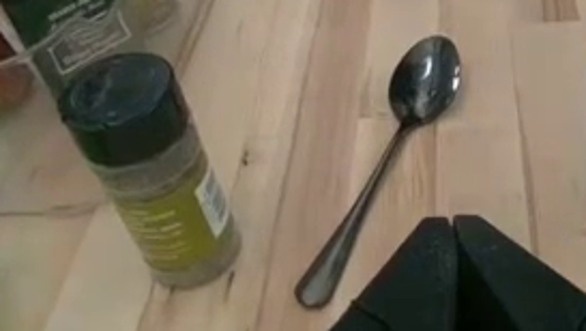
Which horizontal direction in the camera image points from the dark metal spoon seen at (426, 78) toward the jar seen at (121, 104): right or left? Format: JSON
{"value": "left"}
Pulled directly away from the camera, would the jar seen at (121, 104) lead the way ahead of the dark metal spoon seen at (426, 78)? Format: JSON
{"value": "no"}
In a depth map where nearer surfaces are rendered brighter, which of the jar seen at (121, 104) or the dark metal spoon seen at (426, 78) would appear brighter? Format: JSON
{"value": "the jar"}
Viewing this image upside down (turned, not mirrored), which side of the dark metal spoon seen at (426, 78) is the jar seen at (121, 104) on, right or left? Format: JSON
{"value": "right"}
